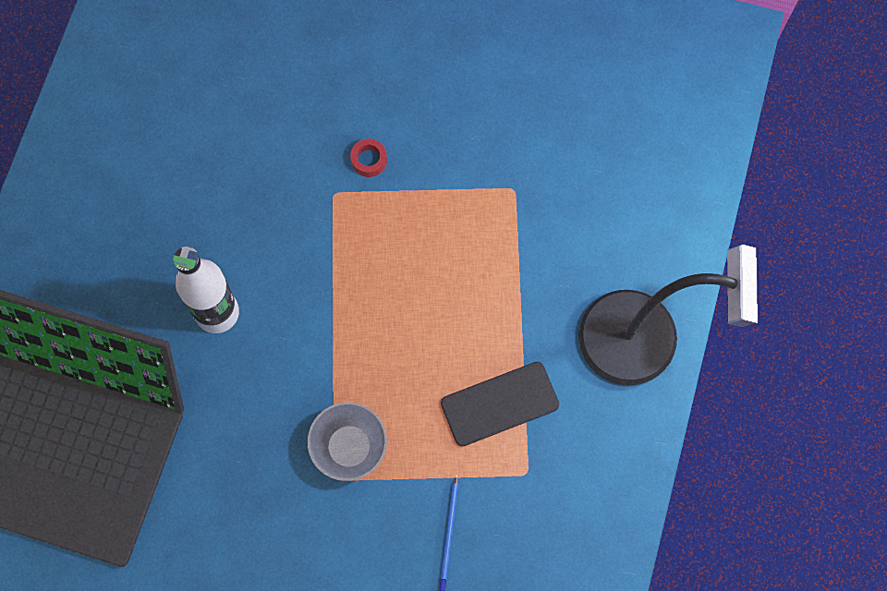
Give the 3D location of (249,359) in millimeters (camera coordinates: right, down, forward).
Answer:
(-258, 86, 1810)

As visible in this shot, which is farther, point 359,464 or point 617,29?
point 617,29

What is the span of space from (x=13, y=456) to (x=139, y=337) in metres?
0.292

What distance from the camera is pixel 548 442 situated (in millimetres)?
1779

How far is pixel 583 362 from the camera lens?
1810mm

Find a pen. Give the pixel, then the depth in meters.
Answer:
(448, 535), 1.736 meters

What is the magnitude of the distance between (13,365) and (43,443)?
0.380 ft

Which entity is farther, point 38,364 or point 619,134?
point 619,134

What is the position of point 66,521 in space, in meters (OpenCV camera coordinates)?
(-0.483, 0.289, 1.736)

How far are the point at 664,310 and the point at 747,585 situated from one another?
0.858 metres

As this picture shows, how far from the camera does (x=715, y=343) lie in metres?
2.586

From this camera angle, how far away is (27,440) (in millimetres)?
1765

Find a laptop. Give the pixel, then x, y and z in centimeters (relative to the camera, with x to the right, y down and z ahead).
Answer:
[81, 428], at (-47.1, 17.3, 177.0)

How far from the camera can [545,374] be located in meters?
1.796

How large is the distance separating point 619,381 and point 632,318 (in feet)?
0.290

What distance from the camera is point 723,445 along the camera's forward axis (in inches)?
99.62

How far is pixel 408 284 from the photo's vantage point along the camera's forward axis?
6.036 ft

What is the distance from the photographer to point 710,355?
2580mm
